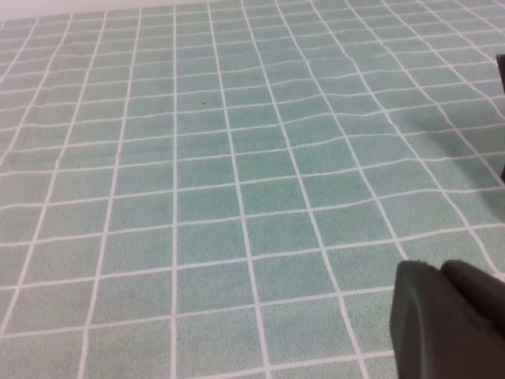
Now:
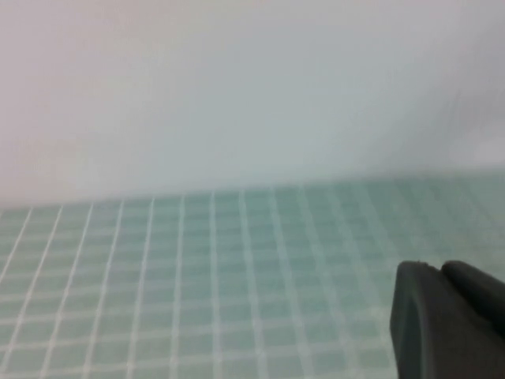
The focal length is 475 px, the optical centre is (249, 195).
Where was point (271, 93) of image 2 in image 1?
out of view
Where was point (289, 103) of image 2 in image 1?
out of view
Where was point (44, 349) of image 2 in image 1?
out of view
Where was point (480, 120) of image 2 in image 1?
out of view
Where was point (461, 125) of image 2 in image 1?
out of view
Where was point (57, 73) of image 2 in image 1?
out of view
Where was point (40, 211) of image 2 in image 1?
out of view
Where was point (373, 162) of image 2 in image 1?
out of view
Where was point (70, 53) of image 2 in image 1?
out of view
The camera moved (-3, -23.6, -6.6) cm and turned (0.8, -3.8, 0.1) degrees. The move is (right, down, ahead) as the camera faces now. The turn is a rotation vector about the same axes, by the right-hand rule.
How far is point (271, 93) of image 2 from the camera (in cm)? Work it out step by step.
Match in image 1: out of view, so can't triangulate
Estimated depth: about 59.6 cm
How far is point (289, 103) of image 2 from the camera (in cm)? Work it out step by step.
Match in image 1: out of view, so can't triangulate
Estimated depth: about 60.7 cm
